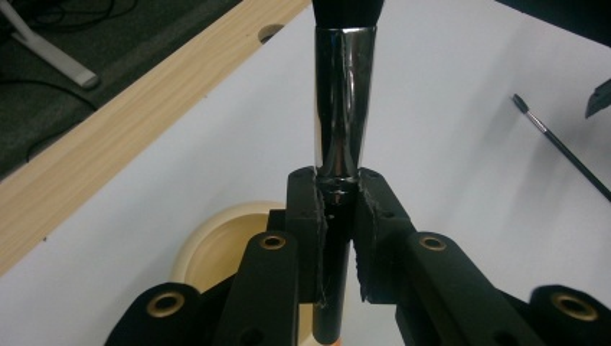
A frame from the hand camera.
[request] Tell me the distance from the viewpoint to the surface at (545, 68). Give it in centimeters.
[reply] That's 40.4 cm.
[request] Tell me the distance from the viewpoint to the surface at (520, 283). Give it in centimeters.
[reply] That's 27.7 cm.
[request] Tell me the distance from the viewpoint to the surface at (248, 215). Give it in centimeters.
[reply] That's 18.8 cm.
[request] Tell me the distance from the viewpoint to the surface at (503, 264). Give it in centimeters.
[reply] That's 28.4 cm.
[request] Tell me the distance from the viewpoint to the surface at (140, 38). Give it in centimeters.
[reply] That's 127.9 cm.
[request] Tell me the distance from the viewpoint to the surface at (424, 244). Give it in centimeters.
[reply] That's 7.2 cm.
